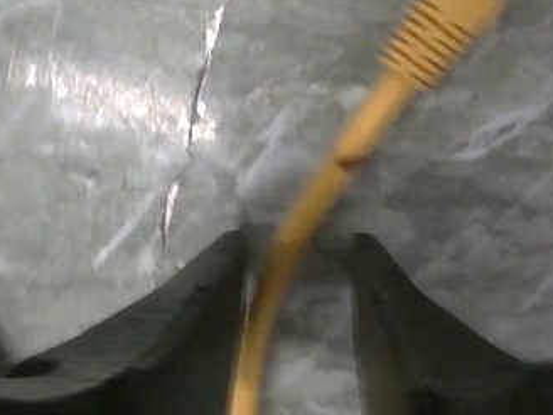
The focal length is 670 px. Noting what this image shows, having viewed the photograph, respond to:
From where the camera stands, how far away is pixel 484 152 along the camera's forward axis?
14.0 centimetres

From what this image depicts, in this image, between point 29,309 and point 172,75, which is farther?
point 29,309

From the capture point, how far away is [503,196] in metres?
0.14

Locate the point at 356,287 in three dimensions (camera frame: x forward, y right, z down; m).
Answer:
(0.129, 0.016, 0.015)

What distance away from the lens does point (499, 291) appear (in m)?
0.15

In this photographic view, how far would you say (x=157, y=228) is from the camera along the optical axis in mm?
155

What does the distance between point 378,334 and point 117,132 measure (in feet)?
0.27

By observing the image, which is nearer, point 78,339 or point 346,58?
point 78,339

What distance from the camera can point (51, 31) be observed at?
0.14 m

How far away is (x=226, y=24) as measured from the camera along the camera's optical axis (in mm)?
135

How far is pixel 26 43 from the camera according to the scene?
5.54 inches

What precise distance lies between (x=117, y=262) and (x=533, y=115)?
0.328 ft

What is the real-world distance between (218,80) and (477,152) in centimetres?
5.8

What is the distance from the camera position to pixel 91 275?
0.16 meters

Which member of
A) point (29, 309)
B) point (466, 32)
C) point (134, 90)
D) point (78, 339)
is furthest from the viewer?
point (29, 309)

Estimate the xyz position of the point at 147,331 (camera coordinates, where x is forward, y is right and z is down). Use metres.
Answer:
(0.092, -0.017, 0.017)

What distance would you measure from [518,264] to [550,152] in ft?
0.09

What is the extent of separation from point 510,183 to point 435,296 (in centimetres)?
3.2

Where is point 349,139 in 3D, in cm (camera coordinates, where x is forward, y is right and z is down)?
(14.1, 1.6, -1.5)

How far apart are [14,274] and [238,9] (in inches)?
3.32

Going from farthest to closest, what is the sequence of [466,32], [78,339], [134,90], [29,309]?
[29,309], [134,90], [466,32], [78,339]

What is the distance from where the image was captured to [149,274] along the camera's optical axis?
0.526 feet

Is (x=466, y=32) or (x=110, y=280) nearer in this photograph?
(x=466, y=32)
